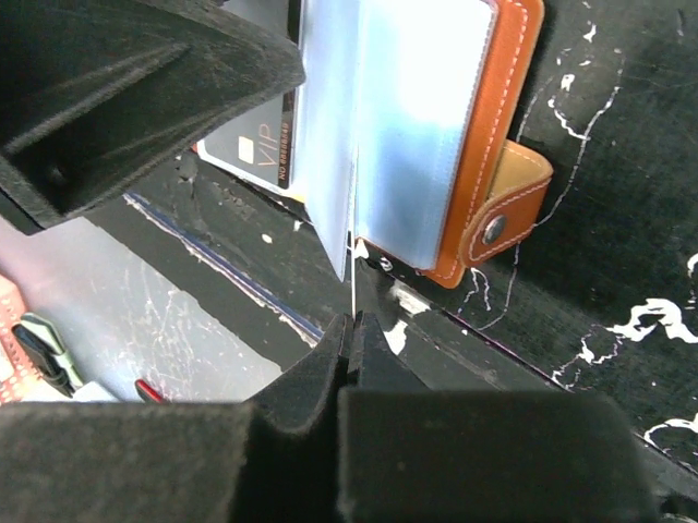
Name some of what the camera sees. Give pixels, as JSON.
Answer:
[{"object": "pale card", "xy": [352, 286]}]

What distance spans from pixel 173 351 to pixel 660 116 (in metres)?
0.398

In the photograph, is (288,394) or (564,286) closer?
(288,394)

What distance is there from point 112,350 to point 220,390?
0.204 meters

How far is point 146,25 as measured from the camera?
0.372 ft

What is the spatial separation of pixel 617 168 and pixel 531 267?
46mm

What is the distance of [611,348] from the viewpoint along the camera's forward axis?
0.162m

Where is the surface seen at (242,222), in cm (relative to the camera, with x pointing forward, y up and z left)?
(27.2, 2.2, 6.0)

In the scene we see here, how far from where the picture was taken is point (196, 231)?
1.003 ft

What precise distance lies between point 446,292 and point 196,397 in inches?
12.56

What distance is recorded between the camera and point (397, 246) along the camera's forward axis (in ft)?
0.600

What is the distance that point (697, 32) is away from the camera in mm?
111

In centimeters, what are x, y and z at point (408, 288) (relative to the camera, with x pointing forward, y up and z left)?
(21.3, -1.2, -2.7)

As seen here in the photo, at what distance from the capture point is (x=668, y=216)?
13.3 centimetres

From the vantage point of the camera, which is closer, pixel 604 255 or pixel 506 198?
pixel 506 198

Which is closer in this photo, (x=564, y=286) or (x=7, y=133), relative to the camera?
(x=7, y=133)

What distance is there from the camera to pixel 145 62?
4.59 inches

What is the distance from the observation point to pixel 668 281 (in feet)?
0.460
